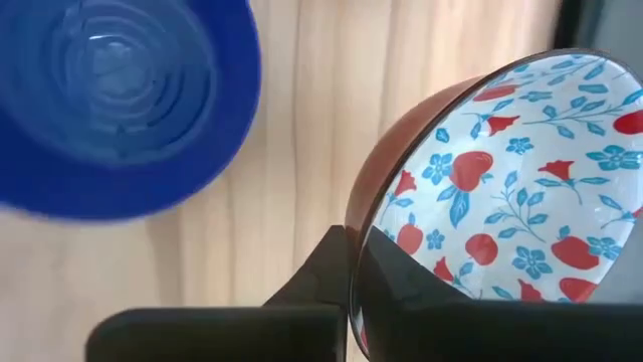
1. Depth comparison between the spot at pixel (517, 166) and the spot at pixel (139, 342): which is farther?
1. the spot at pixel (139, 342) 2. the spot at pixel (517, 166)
2.
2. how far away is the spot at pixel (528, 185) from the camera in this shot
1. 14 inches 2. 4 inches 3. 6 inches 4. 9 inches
3.
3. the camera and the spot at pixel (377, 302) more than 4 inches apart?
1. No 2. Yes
1.
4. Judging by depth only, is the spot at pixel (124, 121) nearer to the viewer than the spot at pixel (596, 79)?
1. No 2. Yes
1.
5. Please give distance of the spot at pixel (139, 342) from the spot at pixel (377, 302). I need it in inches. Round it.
2 inches
